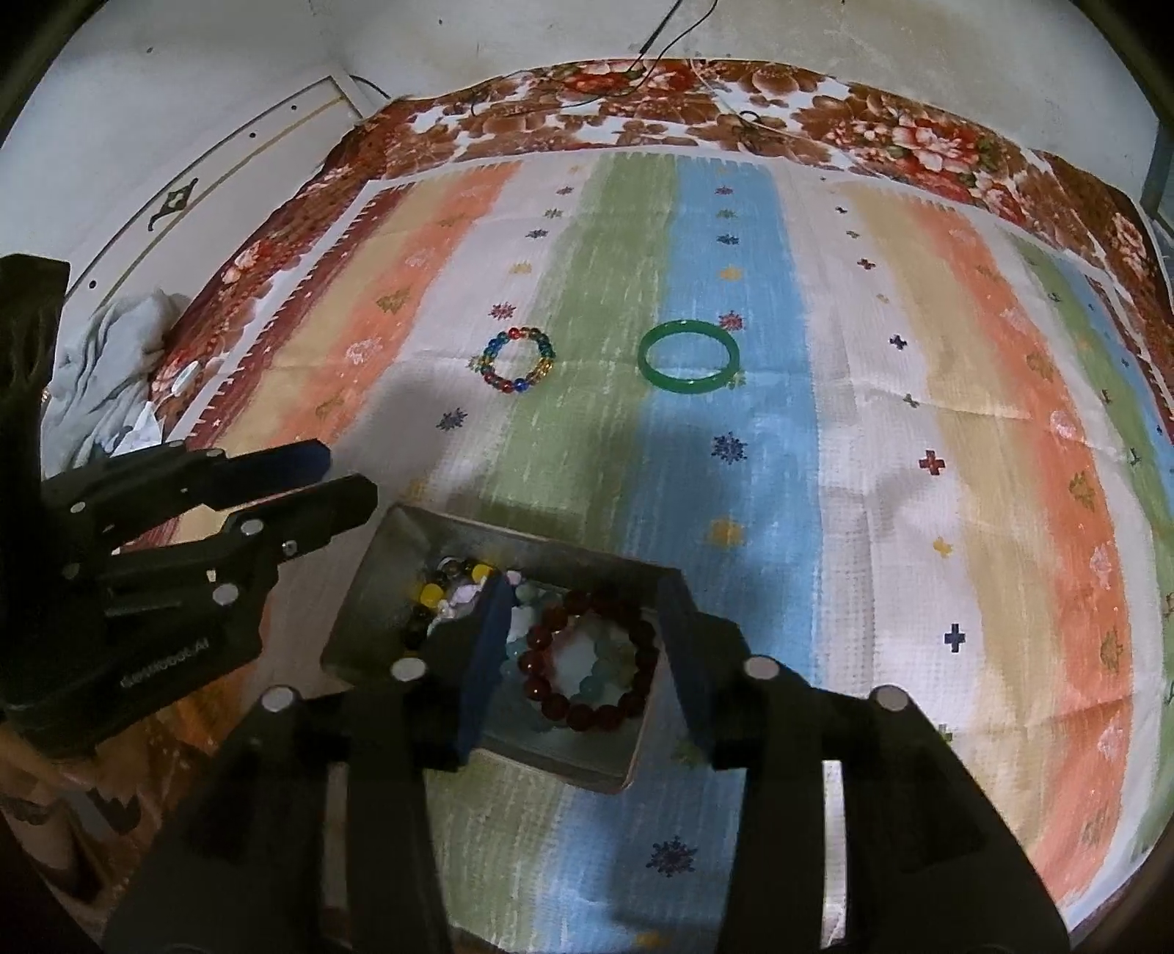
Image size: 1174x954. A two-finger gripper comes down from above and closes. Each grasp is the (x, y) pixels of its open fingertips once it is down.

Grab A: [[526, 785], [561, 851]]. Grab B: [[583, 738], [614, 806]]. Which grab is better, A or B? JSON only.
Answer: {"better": "B", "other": "finger_hits_object"}

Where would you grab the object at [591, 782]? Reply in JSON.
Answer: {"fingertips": [[537, 799], [673, 685]]}

